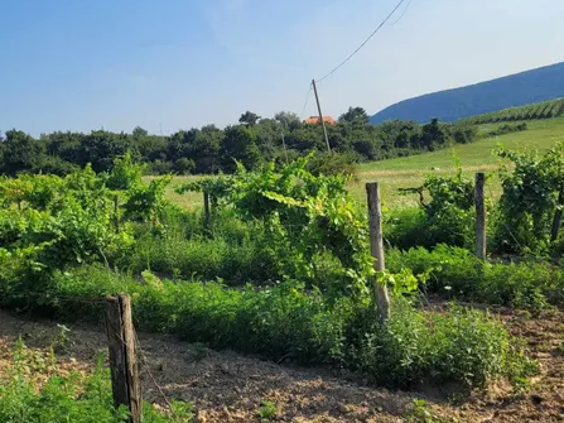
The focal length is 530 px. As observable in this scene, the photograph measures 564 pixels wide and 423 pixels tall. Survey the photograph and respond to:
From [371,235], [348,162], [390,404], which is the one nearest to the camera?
[390,404]

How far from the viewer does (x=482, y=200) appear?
9.19 meters

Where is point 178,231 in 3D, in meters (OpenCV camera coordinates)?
(-2.58, 0.49, 13.51)

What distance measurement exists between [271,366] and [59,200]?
10430mm

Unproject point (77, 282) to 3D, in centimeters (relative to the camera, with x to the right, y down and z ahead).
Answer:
(-329, 113, 880)

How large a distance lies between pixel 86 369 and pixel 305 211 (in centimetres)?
316

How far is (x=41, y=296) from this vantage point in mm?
8415

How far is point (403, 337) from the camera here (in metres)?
5.57

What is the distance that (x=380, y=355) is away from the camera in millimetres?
5607

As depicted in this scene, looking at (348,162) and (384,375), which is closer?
(384,375)

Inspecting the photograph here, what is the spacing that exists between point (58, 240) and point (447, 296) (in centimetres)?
624

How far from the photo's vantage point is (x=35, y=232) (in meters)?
8.85

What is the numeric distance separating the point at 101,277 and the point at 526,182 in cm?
786

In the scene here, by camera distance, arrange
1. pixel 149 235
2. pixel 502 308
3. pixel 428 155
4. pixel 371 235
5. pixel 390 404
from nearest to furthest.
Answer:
pixel 390 404
pixel 371 235
pixel 502 308
pixel 149 235
pixel 428 155

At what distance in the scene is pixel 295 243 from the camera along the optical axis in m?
7.20

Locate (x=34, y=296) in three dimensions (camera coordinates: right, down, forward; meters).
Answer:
(-3.89, 1.32, 8.63)

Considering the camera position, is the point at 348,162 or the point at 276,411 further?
the point at 348,162

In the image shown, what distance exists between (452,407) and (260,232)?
6.94 m

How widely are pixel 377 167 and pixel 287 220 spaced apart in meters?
40.5

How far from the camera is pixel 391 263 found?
8.37 metres

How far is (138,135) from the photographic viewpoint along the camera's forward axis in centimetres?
7458

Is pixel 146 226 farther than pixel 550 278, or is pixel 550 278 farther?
pixel 146 226

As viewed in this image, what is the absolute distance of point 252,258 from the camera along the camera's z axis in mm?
10262
